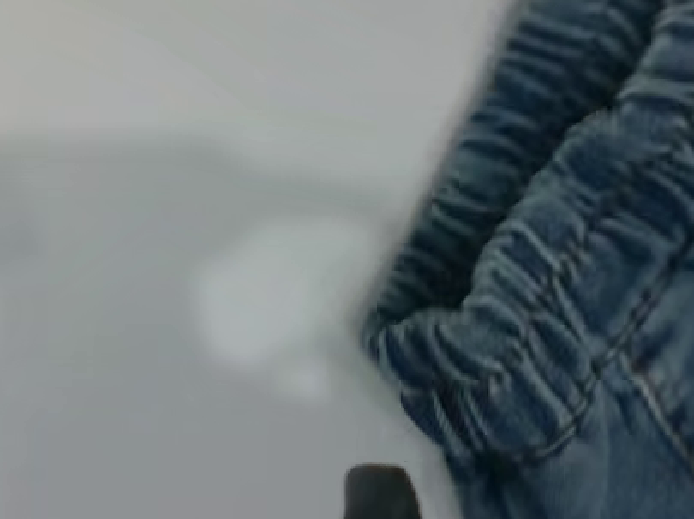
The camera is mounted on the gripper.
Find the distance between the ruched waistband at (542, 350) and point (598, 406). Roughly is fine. About 1 inch.
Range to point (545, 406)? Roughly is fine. About 9 inches.
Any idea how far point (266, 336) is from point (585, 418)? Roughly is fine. About 3 inches.
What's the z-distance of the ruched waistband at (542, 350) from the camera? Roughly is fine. About 10 inches.
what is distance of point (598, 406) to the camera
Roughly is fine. About 10 inches.
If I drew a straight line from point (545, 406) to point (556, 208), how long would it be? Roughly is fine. About 2 inches.
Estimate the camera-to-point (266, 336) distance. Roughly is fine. About 10 inches.
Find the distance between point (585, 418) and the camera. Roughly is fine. About 10 inches.
